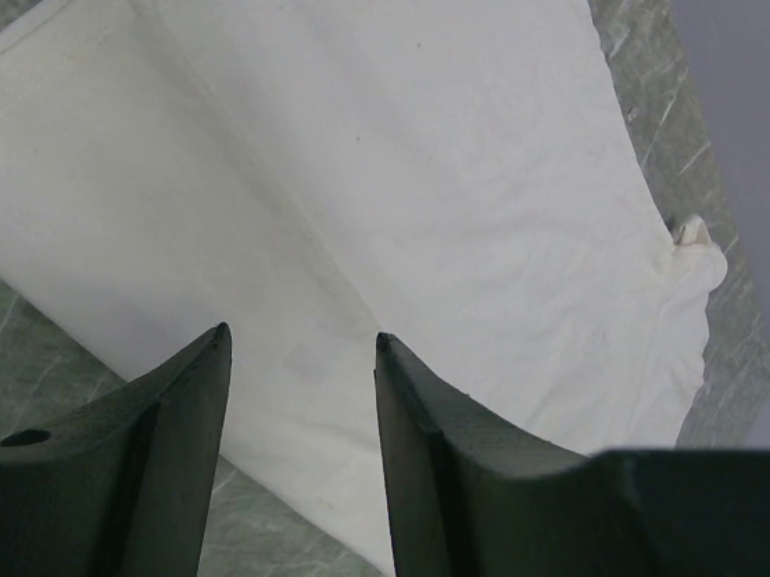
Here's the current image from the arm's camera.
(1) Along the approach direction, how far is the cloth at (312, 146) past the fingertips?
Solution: 14.7 cm
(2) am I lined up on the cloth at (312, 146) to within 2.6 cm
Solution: no
